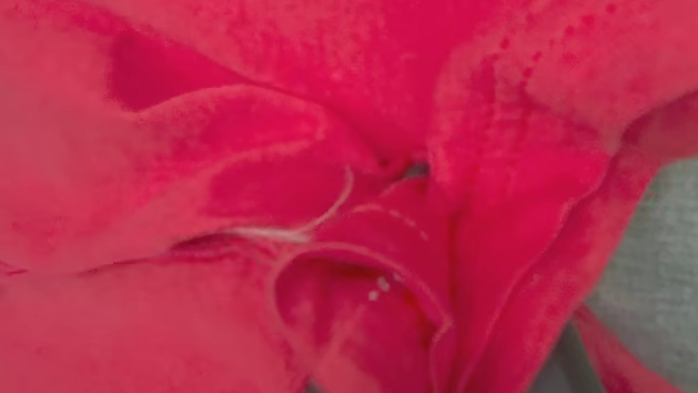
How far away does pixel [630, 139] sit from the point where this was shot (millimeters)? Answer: 71mm
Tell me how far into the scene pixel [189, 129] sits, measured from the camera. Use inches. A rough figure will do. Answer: 4in
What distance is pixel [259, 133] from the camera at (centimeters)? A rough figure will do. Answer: 11cm
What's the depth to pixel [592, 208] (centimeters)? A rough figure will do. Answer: 8cm
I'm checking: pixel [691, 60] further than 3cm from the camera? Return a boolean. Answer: True
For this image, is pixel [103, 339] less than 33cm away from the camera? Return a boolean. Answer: True
